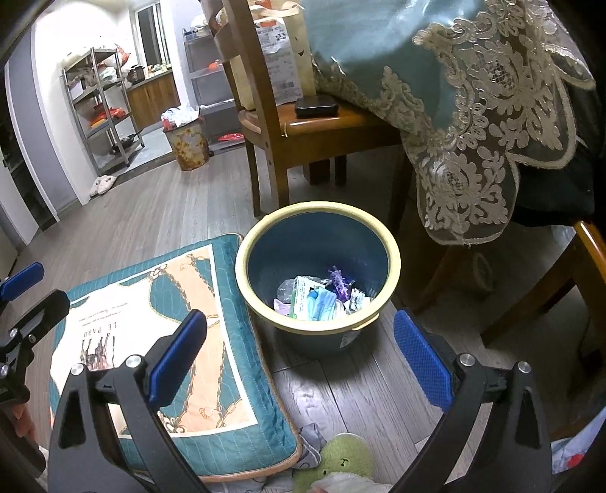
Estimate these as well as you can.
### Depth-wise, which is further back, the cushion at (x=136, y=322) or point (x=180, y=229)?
Point (x=180, y=229)

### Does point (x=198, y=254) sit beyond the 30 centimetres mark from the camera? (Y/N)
Y

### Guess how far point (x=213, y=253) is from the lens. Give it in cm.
41.9 centimetres

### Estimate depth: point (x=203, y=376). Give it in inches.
10.5 inches

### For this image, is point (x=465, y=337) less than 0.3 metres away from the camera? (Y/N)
N

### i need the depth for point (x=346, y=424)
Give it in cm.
38.3 centimetres

